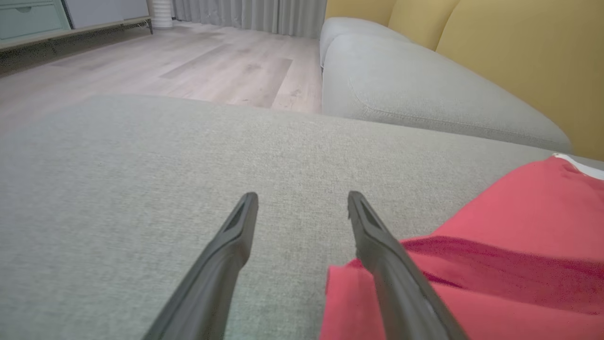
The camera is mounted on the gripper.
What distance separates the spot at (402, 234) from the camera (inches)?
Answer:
6.2 in
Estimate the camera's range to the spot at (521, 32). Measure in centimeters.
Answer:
73.8 cm
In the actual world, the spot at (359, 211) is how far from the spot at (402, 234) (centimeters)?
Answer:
8.3 cm
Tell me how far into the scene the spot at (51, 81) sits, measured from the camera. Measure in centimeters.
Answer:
116.0 cm
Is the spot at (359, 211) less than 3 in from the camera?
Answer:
no
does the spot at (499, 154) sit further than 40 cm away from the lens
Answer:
no
